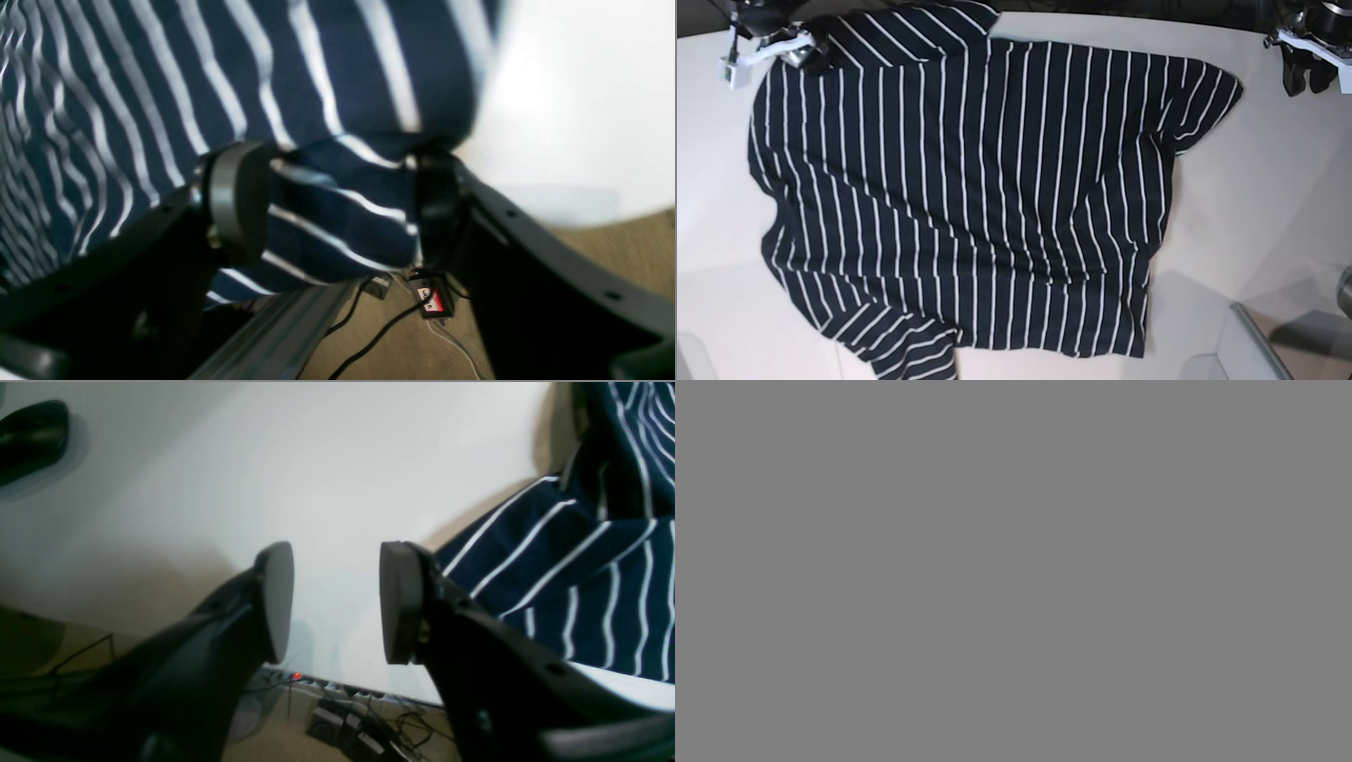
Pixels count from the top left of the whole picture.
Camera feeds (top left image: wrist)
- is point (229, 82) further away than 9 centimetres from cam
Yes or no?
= Yes
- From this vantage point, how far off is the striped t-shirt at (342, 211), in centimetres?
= 12.4
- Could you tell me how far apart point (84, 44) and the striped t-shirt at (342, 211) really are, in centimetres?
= 19.6
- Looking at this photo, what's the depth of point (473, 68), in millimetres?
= 104
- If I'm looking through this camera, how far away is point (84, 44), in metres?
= 0.178
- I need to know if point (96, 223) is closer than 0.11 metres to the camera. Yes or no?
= No
